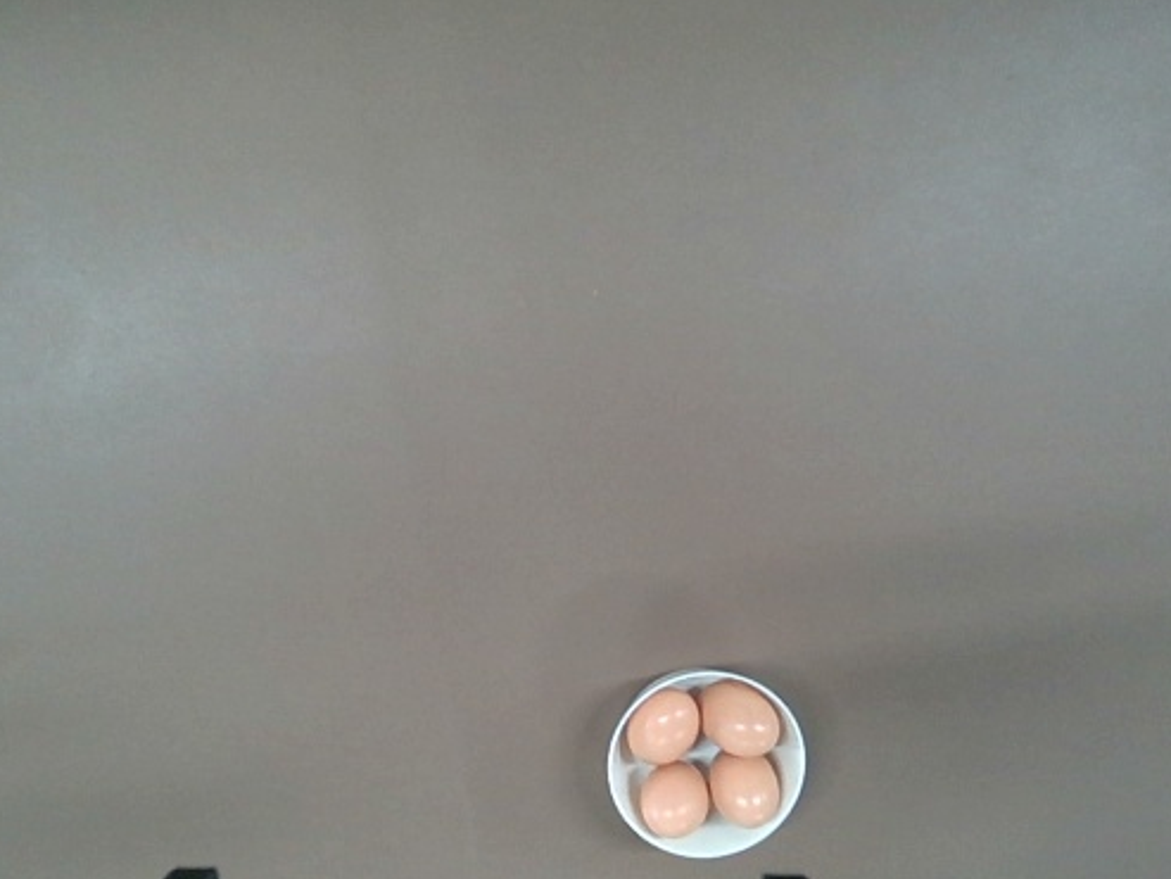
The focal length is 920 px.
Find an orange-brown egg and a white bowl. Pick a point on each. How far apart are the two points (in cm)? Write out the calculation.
Orange-brown egg: at (747, 787), depth ≈ 54.2 cm
White bowl: at (720, 839), depth ≈ 56.1 cm
Difference in the image plane ≈ 3.9 cm
Depth difference = 56.1 - 54.2 = 1.9 cm
Straight-line distance = sqrt(difference in the image plane^2 + depth difference^2) = sqrt(3.9^2 + 1.9^2) = 4.3 cm
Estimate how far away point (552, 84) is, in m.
0.520
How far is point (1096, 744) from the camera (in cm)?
59.5
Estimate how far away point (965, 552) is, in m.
0.571
